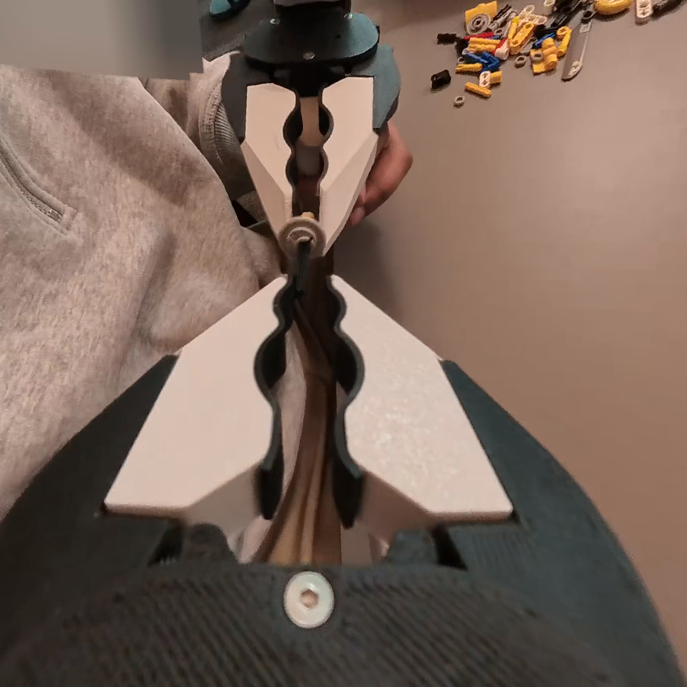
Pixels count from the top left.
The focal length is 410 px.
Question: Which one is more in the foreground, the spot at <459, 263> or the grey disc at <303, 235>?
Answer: the grey disc at <303, 235>

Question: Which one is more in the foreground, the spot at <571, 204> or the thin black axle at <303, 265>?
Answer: the thin black axle at <303, 265>

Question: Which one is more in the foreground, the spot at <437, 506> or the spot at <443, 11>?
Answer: the spot at <437, 506>

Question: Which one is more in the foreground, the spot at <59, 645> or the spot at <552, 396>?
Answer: the spot at <59, 645>

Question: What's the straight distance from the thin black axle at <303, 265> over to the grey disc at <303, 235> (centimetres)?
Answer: ~1.4 centimetres

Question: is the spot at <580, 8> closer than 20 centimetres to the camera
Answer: no

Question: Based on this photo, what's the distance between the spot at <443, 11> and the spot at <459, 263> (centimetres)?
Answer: ~25.5 centimetres

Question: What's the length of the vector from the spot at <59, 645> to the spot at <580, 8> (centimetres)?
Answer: ~44.1 centimetres

